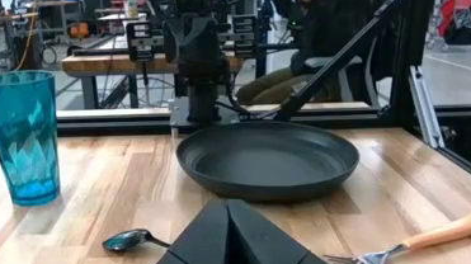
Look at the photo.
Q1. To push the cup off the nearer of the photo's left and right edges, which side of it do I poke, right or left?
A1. Right.

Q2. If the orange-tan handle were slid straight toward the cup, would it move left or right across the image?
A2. Left.

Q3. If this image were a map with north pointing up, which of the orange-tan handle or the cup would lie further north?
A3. The cup.

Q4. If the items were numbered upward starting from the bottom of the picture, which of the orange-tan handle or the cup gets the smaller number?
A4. The orange-tan handle.

